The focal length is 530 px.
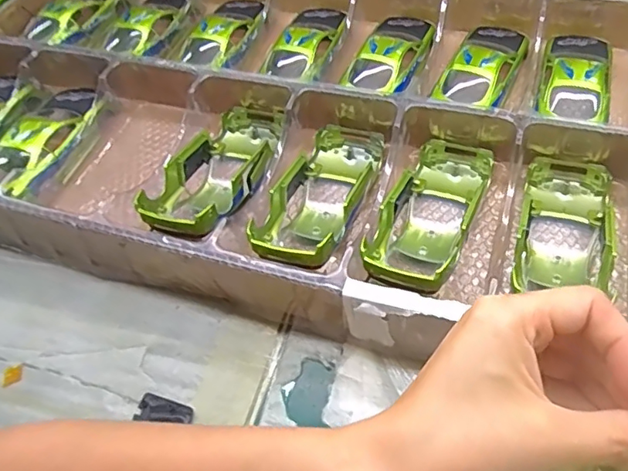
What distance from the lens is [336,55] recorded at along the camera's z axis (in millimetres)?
440

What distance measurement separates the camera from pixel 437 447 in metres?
0.185

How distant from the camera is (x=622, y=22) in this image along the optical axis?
1.268 feet

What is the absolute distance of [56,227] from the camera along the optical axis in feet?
1.178

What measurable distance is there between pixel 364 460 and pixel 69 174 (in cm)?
33.5

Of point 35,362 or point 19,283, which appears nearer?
point 35,362

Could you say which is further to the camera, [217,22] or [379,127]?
[217,22]

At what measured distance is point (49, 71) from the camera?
47.9cm

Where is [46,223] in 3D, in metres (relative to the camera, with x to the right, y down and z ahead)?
(-0.167, -0.010, 0.359)

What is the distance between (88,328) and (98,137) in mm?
166

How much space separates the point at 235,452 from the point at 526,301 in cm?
12.5

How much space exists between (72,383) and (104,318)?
41mm

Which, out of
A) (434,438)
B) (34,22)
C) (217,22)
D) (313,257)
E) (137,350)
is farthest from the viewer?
(34,22)

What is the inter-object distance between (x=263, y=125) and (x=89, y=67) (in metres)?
0.184

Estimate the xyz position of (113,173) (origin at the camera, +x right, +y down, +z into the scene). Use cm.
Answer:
(-16.1, -5.3, 45.0)

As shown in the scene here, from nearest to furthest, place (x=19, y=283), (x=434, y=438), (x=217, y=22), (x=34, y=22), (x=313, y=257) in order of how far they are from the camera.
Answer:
(x=434, y=438), (x=313, y=257), (x=19, y=283), (x=217, y=22), (x=34, y=22)

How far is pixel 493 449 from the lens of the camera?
7.23 inches

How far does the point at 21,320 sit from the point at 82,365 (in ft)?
0.191

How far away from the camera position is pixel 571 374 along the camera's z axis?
222 mm

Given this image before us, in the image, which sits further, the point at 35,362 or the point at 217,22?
the point at 217,22

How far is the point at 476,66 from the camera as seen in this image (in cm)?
38.3

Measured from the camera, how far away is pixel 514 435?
184 mm

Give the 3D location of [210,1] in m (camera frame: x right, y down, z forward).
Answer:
(-0.101, -0.234, 0.517)
